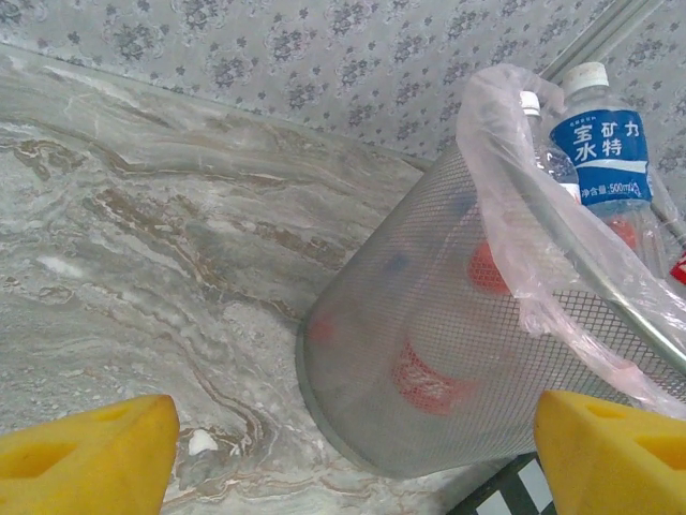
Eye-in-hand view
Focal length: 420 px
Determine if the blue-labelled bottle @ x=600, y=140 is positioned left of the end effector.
no
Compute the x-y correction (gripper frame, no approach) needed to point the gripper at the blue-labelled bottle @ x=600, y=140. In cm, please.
16.4 right, 2.3 up
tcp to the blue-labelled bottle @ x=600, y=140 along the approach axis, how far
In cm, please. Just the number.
21.7
